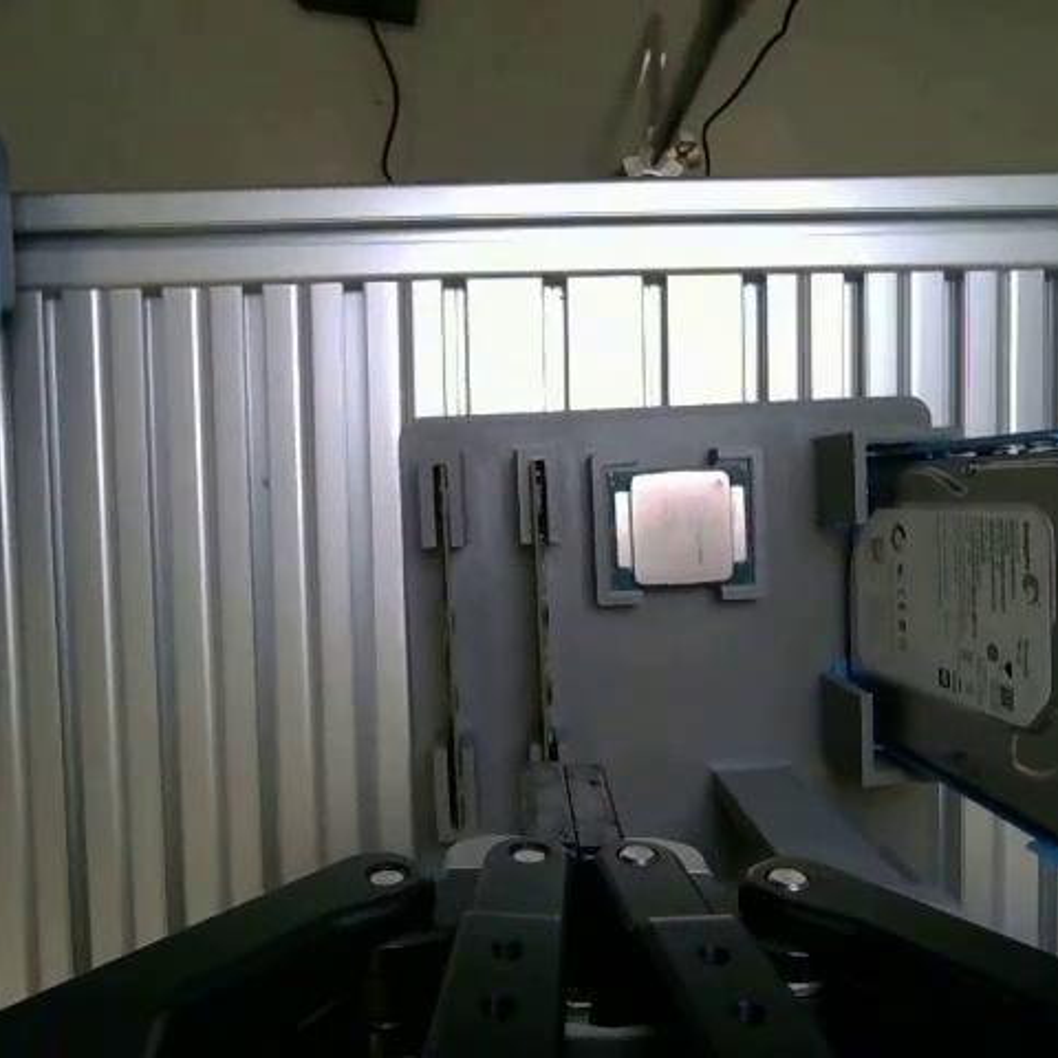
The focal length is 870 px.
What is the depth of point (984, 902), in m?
0.352
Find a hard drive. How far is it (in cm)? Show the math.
Position in the image: (1023, 655)
Edge pixels: (1021, 446), (1021, 825)
Size in pixels = 825 − 446 = 379 px
True size ≈ 10.3 cm
Distance from the camera = focal length × true size ÷ size in pixels = 870 × 10.3 ÷ 379 = 23.6 cm
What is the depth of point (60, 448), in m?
0.346
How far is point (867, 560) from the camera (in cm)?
31.7
